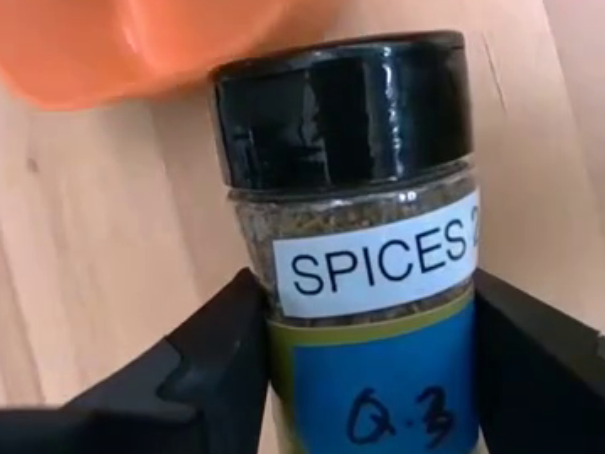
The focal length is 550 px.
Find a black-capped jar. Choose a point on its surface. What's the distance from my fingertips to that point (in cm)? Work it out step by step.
Where the fingertips would meet: pixel (363, 294), depth ≈ 10.9 cm
Black-capped jar: pixel (354, 216), depth ≈ 8.1 cm
Forward = object depth - fingertip depth = 8.1 - 10.9 = -2.8 cm
Right of the fingertips ≈ -0.4 cm
Down from the fingertips ≈ -1.6 cm
Total distance = √(forward² + right² + down²) = √((-2.8)² + (-0.4)² + (-1.6)²) = 3.2 cm
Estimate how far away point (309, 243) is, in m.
0.083
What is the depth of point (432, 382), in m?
0.084
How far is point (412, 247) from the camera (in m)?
0.082
